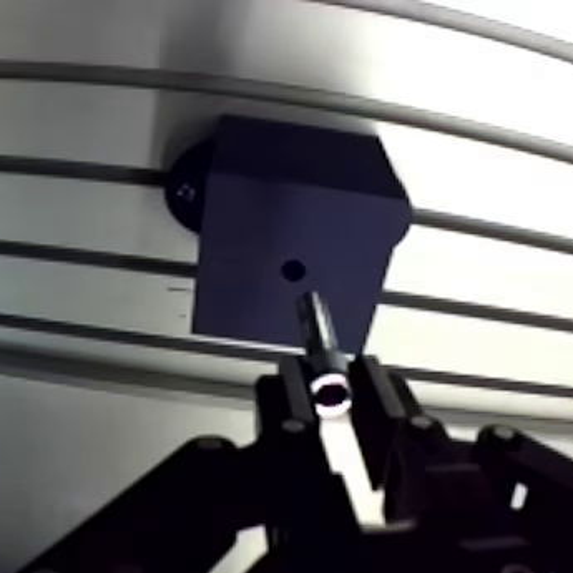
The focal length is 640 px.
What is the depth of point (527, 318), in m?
0.34
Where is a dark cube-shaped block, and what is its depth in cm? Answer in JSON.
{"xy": [306, 205], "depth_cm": 23.0}
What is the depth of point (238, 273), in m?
0.25
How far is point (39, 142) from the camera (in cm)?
29.6
